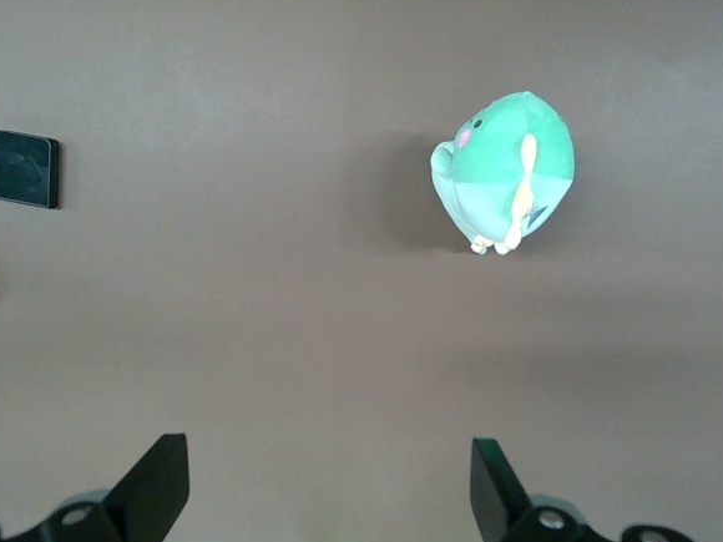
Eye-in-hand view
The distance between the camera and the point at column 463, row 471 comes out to 0.643 metres.
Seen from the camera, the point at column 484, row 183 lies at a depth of 0.403 metres.
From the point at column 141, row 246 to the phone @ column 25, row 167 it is 0.163 metres.
